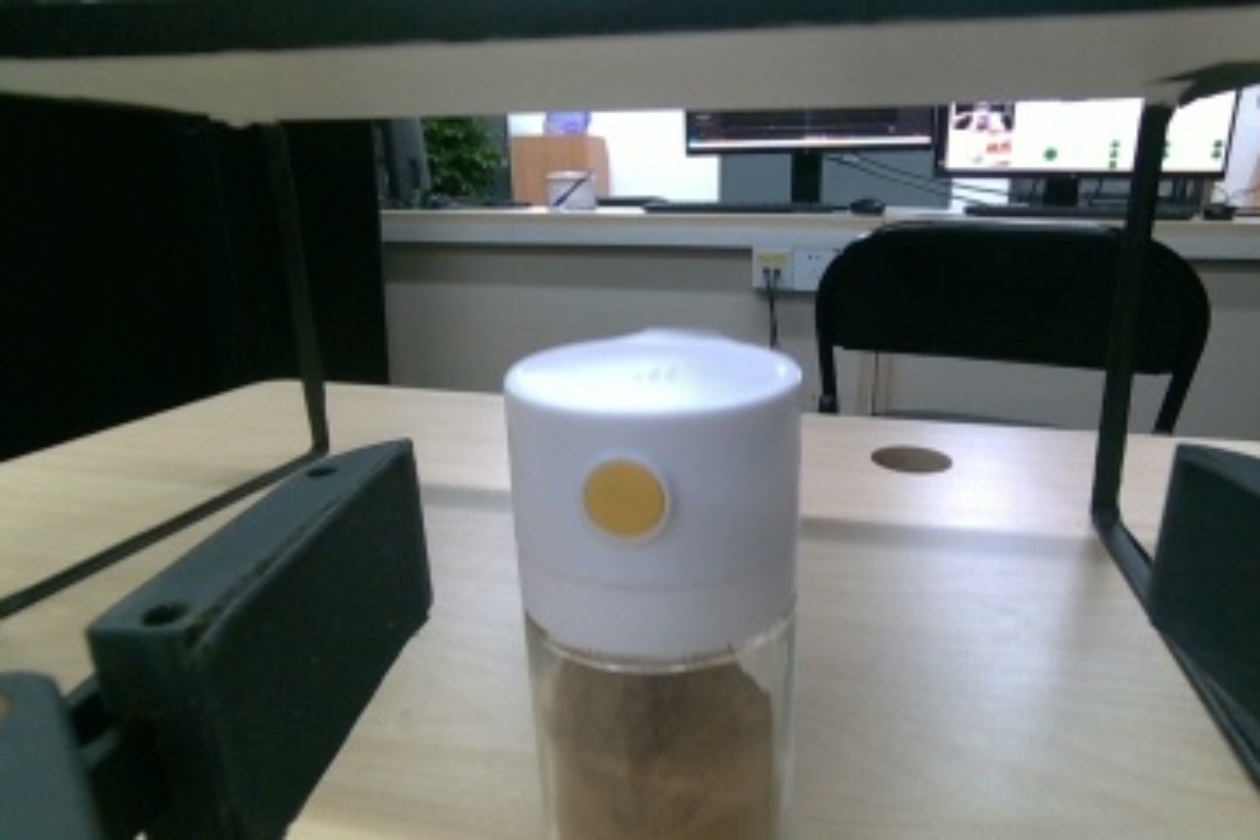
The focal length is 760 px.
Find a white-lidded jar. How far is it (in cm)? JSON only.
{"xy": [652, 414], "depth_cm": 12.8}
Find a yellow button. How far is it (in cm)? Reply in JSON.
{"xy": [621, 488], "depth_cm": 13.0}
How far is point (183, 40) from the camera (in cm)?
21.0
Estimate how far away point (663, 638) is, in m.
0.141
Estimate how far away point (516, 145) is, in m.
4.468
